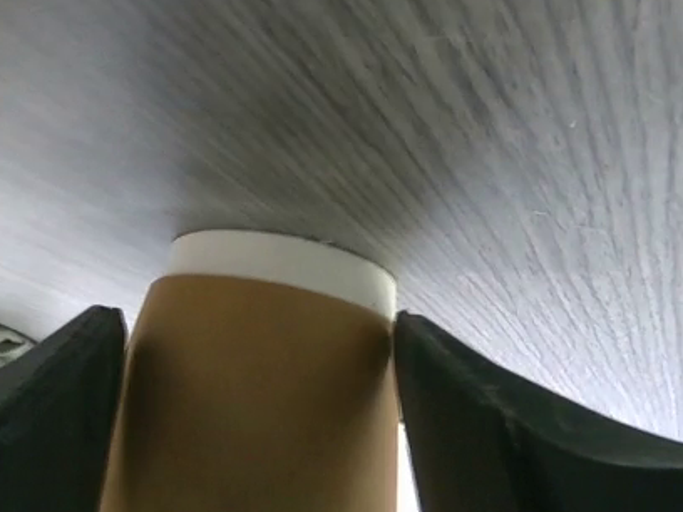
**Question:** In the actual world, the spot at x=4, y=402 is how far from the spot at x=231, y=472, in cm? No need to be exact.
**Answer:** The distance is about 5 centimetres.

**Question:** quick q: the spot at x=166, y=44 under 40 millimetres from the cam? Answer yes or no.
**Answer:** no

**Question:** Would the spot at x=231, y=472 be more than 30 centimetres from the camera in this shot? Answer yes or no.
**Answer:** no

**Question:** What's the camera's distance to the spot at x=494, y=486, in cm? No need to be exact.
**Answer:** 9 centimetres or so.

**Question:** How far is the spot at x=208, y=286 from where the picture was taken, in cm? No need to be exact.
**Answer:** Close to 14 centimetres.

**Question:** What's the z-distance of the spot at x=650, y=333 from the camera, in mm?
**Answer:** I'd say 190 millimetres.

